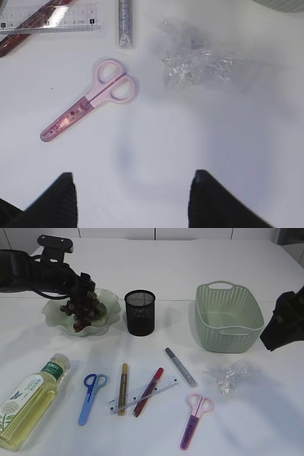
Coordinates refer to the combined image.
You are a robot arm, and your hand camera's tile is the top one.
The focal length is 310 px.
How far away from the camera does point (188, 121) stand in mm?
349

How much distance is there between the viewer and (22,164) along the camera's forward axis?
1.152 ft

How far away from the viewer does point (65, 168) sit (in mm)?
350

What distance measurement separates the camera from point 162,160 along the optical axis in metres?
0.348

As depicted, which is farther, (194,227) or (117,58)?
(117,58)

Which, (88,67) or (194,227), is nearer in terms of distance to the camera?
(194,227)

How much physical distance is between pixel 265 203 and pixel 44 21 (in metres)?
0.310

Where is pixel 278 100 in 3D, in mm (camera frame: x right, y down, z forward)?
(136, -14, 348)

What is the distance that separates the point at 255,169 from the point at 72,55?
0.780ft

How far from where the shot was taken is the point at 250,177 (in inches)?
13.62

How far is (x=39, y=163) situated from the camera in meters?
0.351

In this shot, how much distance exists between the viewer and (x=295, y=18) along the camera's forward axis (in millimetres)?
351

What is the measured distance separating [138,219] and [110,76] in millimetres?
161

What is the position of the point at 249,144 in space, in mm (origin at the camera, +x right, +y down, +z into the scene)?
(104, 33, 347)

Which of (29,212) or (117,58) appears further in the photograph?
(117,58)

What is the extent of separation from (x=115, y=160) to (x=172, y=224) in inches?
3.64

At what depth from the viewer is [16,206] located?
0.352 metres
